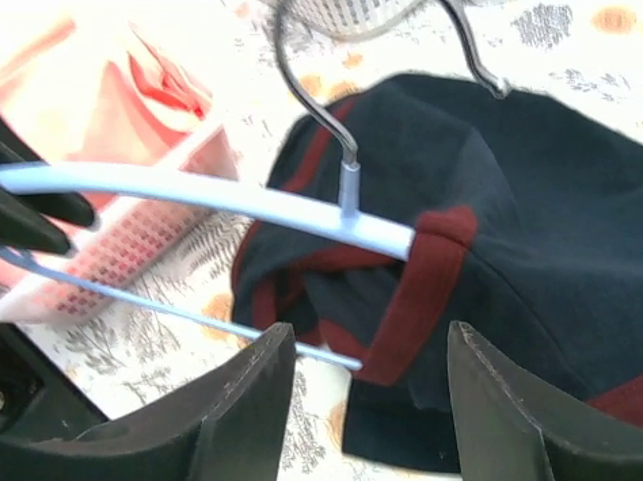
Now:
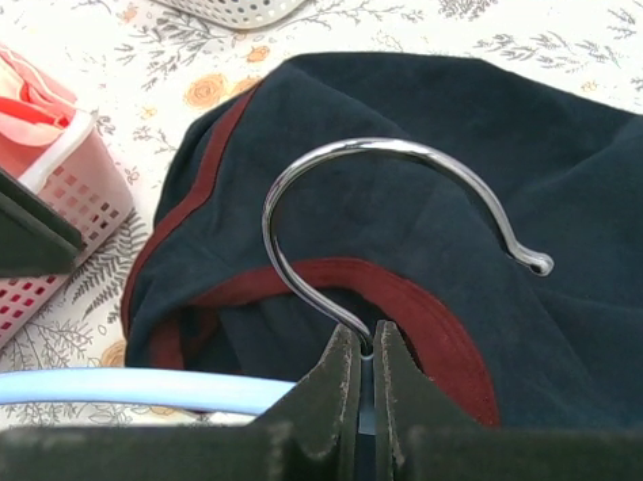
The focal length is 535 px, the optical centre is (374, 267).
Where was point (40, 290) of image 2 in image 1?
[159, 245]
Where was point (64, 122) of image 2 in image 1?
[198, 111]
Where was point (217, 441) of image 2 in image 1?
on the gripper
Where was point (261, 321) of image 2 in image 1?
[344, 293]
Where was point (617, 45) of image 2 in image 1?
out of view
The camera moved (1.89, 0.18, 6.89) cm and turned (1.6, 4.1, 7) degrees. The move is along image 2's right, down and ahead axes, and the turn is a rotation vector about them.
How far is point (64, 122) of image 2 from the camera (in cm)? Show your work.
Same point in image 1: (198, 111)
Lens distortion: small
With the camera's turn undone = (198, 111) rotated by (-1.6, -4.1, -7) degrees = (139, 148)
Parallax in x = 139 - 64 = 75 px
Pixels from centre = 139 - 374 = -235 px
Depth = (focal length × move right - pixels from centre × move ahead) / parallax = (535 × 1.89 - (-235) × 6.89) / 75 = (1011.15 - (-1619.15)) / 75 = 2630.3 / 75 = 35.1 cm
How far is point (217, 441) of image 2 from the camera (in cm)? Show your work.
Same point in image 1: it moves with the camera, so can't triangulate
Depth by eye ≈ 3.4 cm
